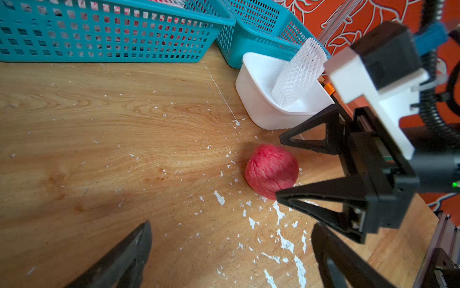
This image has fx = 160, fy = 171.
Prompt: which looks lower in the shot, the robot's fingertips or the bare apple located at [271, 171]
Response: The robot's fingertips.

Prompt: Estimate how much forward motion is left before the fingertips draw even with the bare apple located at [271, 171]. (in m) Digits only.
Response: 0.113

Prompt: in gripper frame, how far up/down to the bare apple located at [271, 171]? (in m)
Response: 0.045 down

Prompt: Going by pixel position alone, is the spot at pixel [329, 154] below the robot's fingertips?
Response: Nope.

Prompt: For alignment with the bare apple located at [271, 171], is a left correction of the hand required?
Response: Nope.

